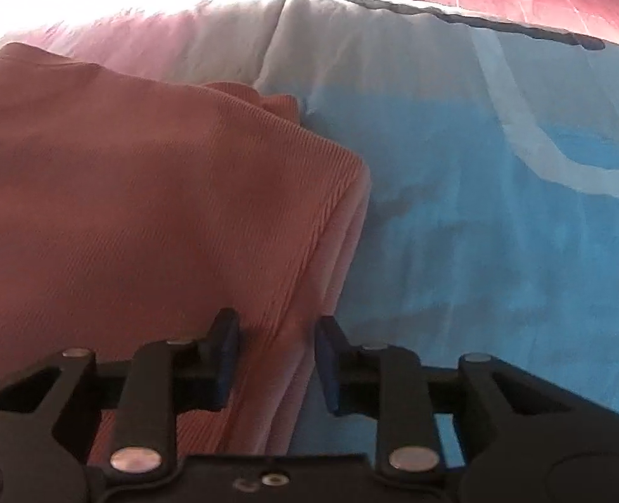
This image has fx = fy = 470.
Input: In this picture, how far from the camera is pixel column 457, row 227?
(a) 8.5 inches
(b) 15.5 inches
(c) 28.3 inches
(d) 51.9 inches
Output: (a) 8.5 inches
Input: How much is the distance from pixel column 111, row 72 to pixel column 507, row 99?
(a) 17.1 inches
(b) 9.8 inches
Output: (b) 9.8 inches
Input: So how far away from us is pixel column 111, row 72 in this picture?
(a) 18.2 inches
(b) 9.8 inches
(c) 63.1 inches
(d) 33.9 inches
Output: (b) 9.8 inches
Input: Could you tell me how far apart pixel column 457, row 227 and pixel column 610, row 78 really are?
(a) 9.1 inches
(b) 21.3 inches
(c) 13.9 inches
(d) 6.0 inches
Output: (a) 9.1 inches
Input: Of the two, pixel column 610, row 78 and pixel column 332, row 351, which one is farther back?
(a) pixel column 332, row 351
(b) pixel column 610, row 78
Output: (b) pixel column 610, row 78
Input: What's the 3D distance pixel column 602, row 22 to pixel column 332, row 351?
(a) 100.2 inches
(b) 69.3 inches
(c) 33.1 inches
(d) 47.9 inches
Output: (d) 47.9 inches
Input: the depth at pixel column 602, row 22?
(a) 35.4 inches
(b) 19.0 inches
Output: (a) 35.4 inches
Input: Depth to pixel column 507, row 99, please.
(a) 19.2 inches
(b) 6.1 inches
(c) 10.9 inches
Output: (c) 10.9 inches
